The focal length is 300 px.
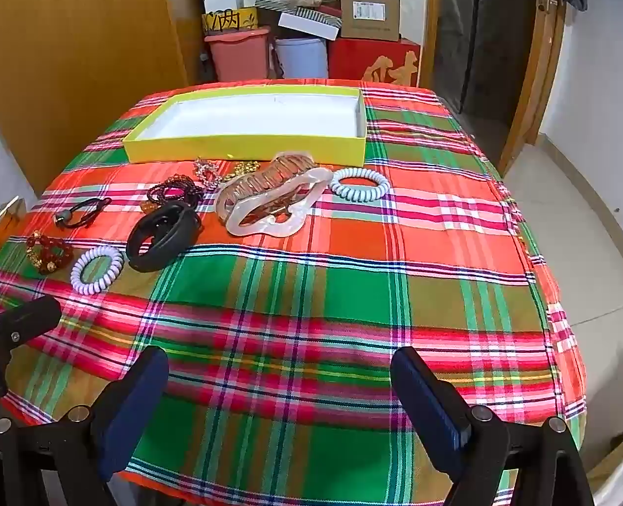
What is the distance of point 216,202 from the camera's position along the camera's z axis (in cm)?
21.5

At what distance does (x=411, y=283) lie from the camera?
0.21m

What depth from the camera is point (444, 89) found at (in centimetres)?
155.4

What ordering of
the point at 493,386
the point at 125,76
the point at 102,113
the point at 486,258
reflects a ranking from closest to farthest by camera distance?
the point at 493,386 → the point at 486,258 → the point at 125,76 → the point at 102,113

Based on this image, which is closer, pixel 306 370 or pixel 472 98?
pixel 306 370

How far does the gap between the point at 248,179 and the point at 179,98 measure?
0.30 meters

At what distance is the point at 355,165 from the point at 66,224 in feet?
1.03

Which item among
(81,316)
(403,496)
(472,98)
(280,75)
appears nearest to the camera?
(403,496)

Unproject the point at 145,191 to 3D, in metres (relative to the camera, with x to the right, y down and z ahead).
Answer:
(-0.172, -0.067, 0.281)

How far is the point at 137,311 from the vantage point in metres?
0.19

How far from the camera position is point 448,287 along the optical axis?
0.20m

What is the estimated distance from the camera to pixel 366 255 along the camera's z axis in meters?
0.22

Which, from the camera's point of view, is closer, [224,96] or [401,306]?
[401,306]

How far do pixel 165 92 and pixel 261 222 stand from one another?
0.49 meters

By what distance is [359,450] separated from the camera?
134mm

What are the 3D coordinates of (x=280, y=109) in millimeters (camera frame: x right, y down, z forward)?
(-39, -202, 392)

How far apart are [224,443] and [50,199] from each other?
0.38 meters

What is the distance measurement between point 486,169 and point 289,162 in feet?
0.79

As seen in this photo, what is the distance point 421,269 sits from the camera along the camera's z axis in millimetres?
215

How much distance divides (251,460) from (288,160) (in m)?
0.20

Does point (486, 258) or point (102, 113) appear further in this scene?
point (102, 113)

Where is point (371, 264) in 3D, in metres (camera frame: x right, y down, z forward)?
(0.044, 0.008, 0.218)

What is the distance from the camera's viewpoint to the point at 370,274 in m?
0.21
